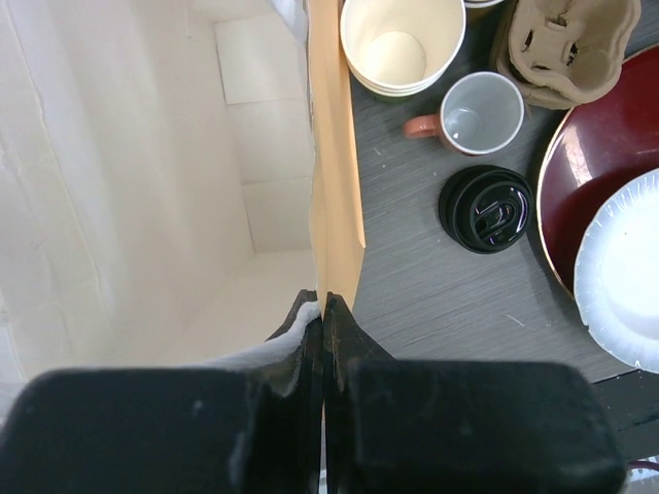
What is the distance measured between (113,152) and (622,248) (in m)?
0.46

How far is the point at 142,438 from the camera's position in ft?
0.10

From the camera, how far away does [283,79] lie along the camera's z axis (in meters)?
0.39

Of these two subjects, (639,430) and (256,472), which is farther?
(639,430)

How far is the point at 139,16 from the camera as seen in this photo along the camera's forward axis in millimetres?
272

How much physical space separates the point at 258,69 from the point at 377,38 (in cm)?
12.0

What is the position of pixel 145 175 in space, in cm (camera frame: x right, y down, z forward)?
(-12.9, -5.2, 28.2)

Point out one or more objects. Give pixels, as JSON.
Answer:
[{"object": "open brown paper bag", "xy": [335, 154]}]

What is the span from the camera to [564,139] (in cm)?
40.5

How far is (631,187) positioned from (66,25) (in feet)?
1.53

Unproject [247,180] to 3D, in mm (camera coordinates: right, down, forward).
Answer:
(-84, -69, 408)

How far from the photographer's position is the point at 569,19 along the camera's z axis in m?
0.37

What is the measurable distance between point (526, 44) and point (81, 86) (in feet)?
1.22

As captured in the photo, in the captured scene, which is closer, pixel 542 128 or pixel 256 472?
pixel 256 472

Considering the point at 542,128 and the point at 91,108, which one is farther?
the point at 542,128

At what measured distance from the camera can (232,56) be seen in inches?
14.80

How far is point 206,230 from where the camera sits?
1.133ft

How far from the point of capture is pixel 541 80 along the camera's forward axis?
0.34m
